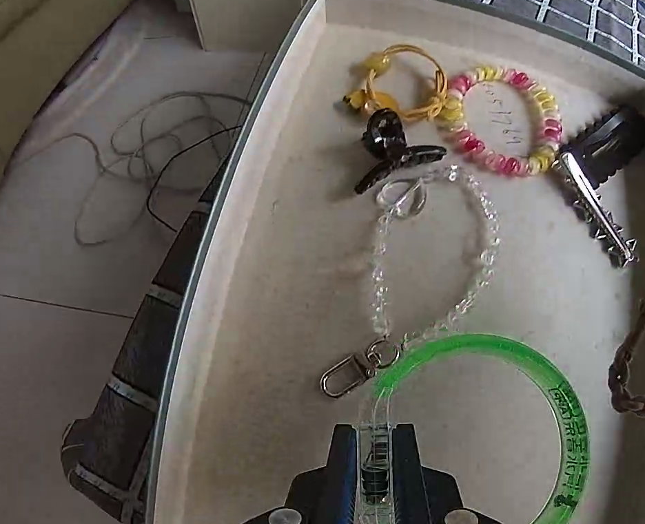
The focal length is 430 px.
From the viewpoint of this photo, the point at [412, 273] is 171 mm away.
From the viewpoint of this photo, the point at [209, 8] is 840 mm away.
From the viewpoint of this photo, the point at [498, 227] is 177 mm away.
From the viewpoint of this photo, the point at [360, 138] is 197 mm away.
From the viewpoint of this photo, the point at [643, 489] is 131 mm away.
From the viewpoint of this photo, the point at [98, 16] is 814 mm away.
